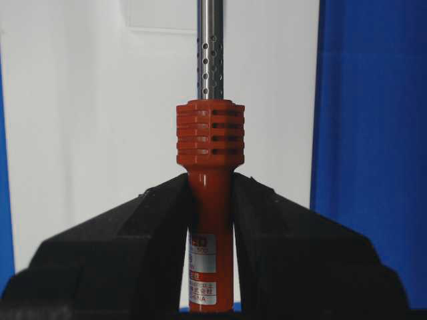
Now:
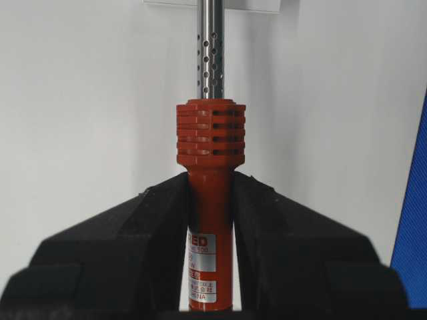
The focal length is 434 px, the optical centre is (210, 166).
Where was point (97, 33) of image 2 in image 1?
[100, 49]
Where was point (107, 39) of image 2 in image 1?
[106, 53]
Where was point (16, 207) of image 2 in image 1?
[45, 166]
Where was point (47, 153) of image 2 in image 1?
[66, 128]
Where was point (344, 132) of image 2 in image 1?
[265, 112]
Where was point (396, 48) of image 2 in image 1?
[292, 56]
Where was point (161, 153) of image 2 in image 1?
[143, 127]
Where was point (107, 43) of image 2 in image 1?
[106, 55]
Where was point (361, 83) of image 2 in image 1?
[272, 79]
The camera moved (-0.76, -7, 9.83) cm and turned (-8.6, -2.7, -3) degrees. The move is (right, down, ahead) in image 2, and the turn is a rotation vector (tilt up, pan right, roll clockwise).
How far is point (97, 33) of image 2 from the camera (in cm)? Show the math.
Same point in image 1: (100, 49)
Lens distortion: small
Without the rotation = (100, 49) rotated by (8.6, 2.7, 3) degrees = (124, -28)
Parallax in y = -28 - 33 = -61 px
Pixels from centre = -28 - 166 = -194 px
Depth = (focal length · move down - pixels from centre · move ahead) / parallax = (434 · (-7) - (-194) · 9.83) / (-61) = (-3038 - (-1907.02)) / (-61) = -1130.98 / (-61) = 18.5 cm
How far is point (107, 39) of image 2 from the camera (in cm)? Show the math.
Same point in image 1: (106, 53)
Lens distortion: small
Without the rotation = (106, 53) rotated by (8.6, 2.7, 3) degrees = (131, -23)
Parallax in y = -23 - 39 = -62 px
Pixels from centre = -23 - 166 = -189 px
Depth = (focal length · move down - pixels from centre · move ahead) / parallax = (434 · (-7) - (-189) · 9.83) / (-62) = (-3038 - (-1857.87)) / (-62) = -1180.13 / (-62) = 19.0 cm
